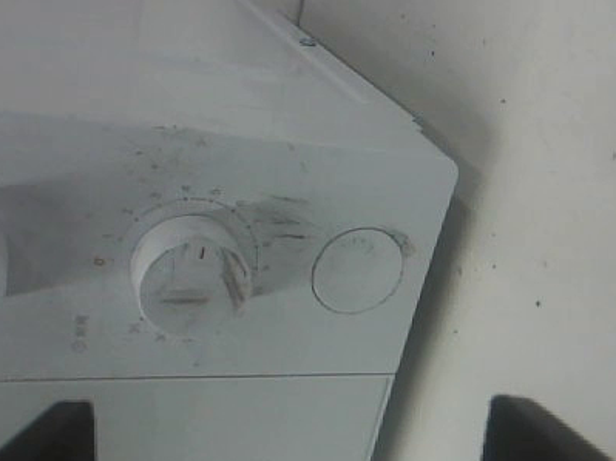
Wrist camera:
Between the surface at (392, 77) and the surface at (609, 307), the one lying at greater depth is the surface at (392, 77).
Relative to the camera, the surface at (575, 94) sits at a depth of 24 cm.
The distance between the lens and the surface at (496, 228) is 28 cm.
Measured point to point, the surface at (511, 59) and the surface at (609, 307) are 10 cm apart.
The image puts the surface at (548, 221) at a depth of 25 cm.
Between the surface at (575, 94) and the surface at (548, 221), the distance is 4 cm.
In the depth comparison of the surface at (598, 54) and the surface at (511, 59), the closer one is the surface at (598, 54).
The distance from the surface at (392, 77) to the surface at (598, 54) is 14 cm.
